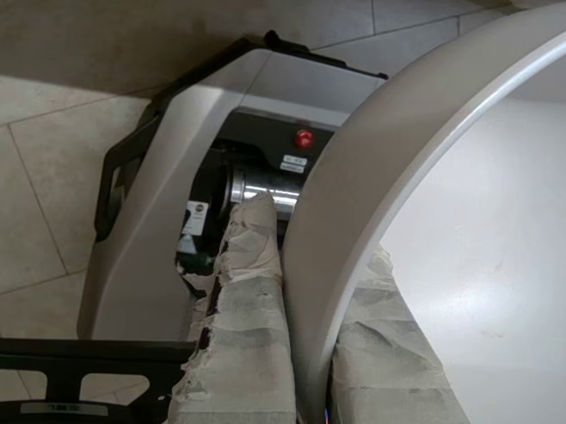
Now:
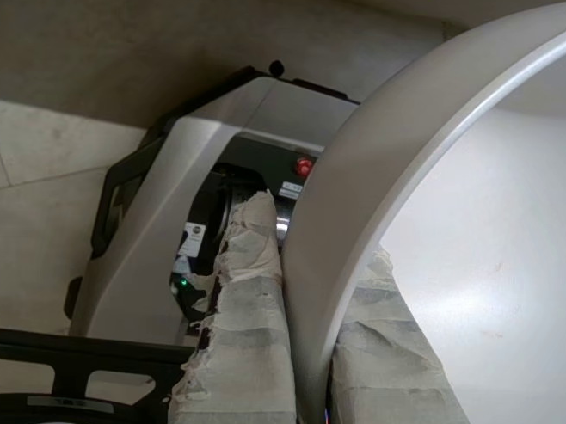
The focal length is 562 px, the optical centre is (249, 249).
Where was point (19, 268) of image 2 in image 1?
out of view
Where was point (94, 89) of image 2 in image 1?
out of view
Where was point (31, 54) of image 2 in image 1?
out of view
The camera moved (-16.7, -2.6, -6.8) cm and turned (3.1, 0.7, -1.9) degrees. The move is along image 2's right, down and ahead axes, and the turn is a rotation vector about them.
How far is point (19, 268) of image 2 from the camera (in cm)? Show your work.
In image 1: out of view, so can't triangulate
Depth by eye ≈ 111.8 cm
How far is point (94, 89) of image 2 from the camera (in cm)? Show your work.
In image 1: out of view, so can't triangulate
Depth by eye ≈ 101.3 cm
